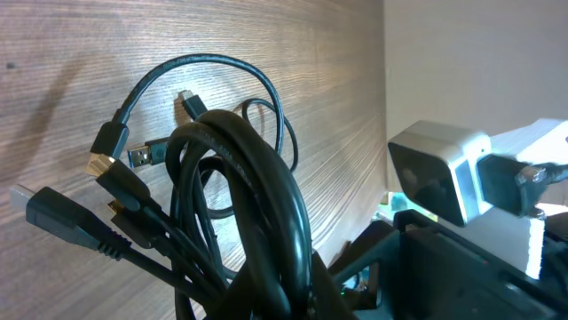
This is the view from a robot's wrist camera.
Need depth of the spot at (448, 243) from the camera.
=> 15.2 centimetres
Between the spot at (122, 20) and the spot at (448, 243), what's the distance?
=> 24.6 centimetres
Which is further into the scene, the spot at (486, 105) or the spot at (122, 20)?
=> the spot at (486, 105)
